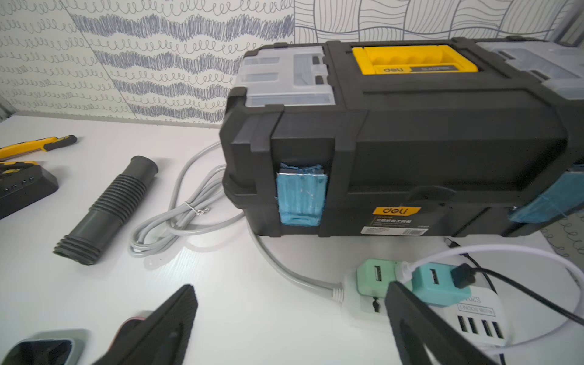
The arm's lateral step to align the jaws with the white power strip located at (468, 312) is 193 mm to the right.
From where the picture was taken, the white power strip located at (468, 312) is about 221 mm away.
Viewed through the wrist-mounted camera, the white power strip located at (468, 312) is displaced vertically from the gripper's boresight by 132 mm down.
